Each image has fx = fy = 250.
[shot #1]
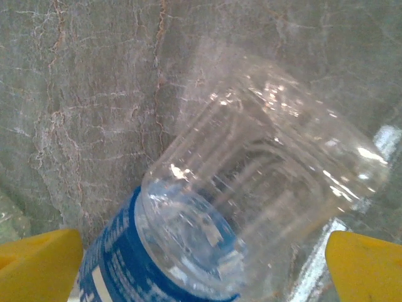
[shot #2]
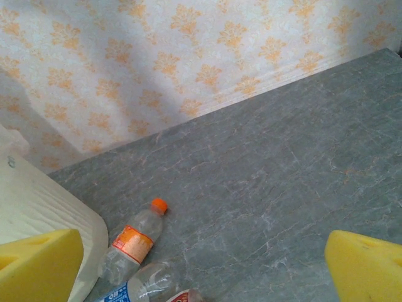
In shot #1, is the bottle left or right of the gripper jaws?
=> Right.
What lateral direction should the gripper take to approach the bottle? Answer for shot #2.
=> Left.
